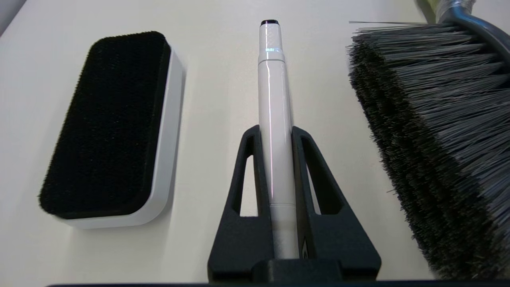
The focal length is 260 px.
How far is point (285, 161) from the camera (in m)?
0.117
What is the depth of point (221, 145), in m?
0.167
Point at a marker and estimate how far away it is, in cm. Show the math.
Position in the image: (275, 113)
Endpoints: (261, 140), (291, 138)
Size in the image = sqrt((291 - 261)**2 + (140 - 138)**2) = 30 px
Real size ~ 1.4 cm
Distance = focal length * real size / size in the image = 260 * 1.4 / 30 = 12.1 cm
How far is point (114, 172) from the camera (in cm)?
13.5
